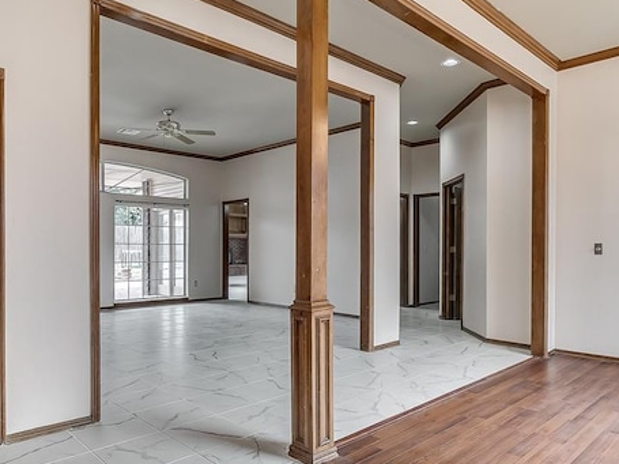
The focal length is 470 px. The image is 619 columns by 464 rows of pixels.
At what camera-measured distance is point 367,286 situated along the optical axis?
510cm

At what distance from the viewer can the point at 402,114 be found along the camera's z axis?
7168mm

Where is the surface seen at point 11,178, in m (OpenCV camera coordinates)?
(-1.69, -0.30, 2.61)

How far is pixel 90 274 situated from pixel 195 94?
12.3 feet

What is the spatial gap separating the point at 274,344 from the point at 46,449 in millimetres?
3157

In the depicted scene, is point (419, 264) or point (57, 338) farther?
point (419, 264)

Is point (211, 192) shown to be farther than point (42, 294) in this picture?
Yes

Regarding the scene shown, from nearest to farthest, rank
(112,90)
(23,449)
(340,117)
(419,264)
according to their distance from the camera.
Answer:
(23,449), (112,90), (340,117), (419,264)

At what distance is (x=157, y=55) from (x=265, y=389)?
3.42 metres

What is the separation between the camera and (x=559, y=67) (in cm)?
517

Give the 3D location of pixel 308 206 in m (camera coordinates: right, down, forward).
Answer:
(-0.01, -0.13, 2.50)

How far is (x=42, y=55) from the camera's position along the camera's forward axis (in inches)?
109

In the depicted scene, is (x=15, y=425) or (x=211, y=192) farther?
(x=211, y=192)

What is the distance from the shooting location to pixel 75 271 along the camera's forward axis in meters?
2.81

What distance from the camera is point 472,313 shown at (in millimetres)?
6096

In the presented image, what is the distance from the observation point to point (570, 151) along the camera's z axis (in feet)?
16.7

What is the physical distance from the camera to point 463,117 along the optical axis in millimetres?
6467

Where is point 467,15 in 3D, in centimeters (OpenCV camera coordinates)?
(120, -164, 379)

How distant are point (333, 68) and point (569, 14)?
202 cm

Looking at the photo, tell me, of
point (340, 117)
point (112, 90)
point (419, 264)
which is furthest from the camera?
point (419, 264)

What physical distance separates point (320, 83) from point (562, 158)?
11.9 ft

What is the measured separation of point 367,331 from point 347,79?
2642mm

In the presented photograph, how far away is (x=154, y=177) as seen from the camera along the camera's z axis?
9269mm
